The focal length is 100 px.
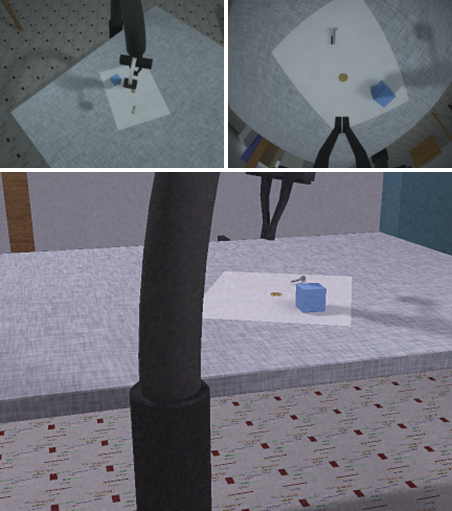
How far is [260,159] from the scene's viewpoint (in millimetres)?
789

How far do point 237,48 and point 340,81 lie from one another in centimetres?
40.3

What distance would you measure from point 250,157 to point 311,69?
4.431 feet

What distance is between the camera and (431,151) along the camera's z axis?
1.183 metres

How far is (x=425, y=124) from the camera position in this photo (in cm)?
129.6

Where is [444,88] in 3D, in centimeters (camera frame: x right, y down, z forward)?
(37.0, 1.8, 23.0)

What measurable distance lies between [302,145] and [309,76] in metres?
0.368

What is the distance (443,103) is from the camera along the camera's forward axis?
109.3 cm

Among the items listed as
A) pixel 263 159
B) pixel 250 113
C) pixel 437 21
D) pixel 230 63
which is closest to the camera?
pixel 437 21

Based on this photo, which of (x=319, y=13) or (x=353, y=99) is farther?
(x=353, y=99)

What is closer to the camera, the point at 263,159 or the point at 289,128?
the point at 289,128

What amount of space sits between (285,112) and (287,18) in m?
0.298

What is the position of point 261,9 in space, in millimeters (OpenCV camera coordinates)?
(-226, -214, 178)

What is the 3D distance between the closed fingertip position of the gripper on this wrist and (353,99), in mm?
112

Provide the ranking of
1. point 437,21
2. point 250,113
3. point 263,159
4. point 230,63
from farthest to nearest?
1. point 263,159
2. point 250,113
3. point 230,63
4. point 437,21

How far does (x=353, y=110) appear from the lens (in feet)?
0.947

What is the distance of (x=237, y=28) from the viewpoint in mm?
198

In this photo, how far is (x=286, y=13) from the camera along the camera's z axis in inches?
7.41

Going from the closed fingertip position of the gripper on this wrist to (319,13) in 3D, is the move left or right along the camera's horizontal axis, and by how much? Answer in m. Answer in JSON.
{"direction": "left", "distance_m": 0.048}

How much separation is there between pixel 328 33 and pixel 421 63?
0.817 feet

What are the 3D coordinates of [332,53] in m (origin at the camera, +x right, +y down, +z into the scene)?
(-0.017, -0.069, 0.226)

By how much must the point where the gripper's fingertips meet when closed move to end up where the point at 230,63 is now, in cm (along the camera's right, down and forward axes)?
(-48.0, -14.8, 9.4)

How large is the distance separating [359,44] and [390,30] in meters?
0.082

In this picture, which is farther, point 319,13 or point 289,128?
point 289,128

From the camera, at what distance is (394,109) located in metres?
0.277

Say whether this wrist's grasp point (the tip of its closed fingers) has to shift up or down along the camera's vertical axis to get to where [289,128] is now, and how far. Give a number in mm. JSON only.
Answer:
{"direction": "down", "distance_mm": 118}

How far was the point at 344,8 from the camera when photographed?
0.180 metres
